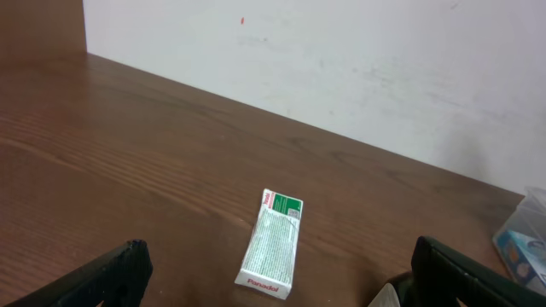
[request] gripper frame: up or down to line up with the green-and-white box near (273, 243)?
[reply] down
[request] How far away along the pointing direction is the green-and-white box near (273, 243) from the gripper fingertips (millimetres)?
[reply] approx. 136 mm
